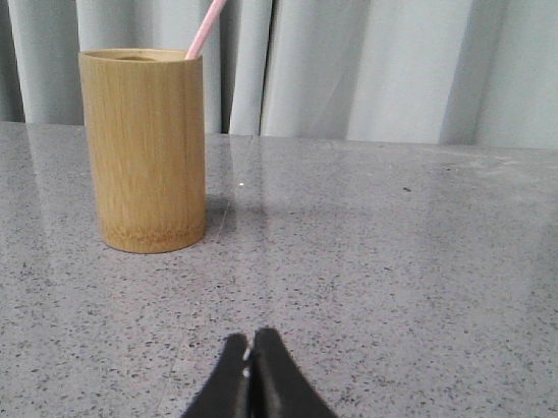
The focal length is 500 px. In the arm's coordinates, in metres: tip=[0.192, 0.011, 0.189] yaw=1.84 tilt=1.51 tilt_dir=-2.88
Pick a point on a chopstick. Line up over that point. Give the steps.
Chopstick: pixel (209, 26)
Spot straight below the gripper: below the image
Gap right in the image ≈ -0.027 m
Gap up in the image ≈ 0.252 m
Image right, in the arm's axes = (cos(yaw), sin(yaw)) = (cos(1.84), sin(1.84)) = (-0.266, 0.964)
Image up, in the arm's axes = (-sin(yaw), cos(yaw)) = (-0.964, -0.266)
Move = gap right × image right + gap up × image up = -0.027 × (-0.266, 0.964) + 0.252 × (-0.964, -0.266) = (-0.236, -0.093) m
New position = tip + move = (0.192, 0.011) + (-0.236, -0.093) = (-0.044, -0.082) m
Distance to move = √((-0.236)² + (-0.093)²) = 0.254 m
Lined up before the move (within 0.02 m)? 0.254 ≥ 0.02, so no
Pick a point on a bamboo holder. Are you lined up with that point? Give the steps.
Bamboo holder: pixel (143, 147)
Spot straight below the gripper: below the image
Gap right in the image ≈ -0.070 m
Gap up in the image ≈ 0.219 m
Image right, in the arm's axes = (cos(yaw), sin(yaw)) = (cos(1.84), sin(1.84)) = (-0.266, 0.964)
Image up, in the arm's axes = (-sin(yaw), cos(yaw)) = (-0.964, -0.266)
Move = gap right × image right + gap up × image up = -0.070 × (-0.266, 0.964) + 0.219 × (-0.964, -0.266) = (-0.192, -0.126) m
New position = tip + move = (0.192, 0.011) + (-0.192, -0.126) = (0.000, -0.115) m
Distance to move = √((-0.192)² + (-0.126)²) = 0.230 m
Lined up (within 0.02 m)? 0.230 ≥ 0.02, so no
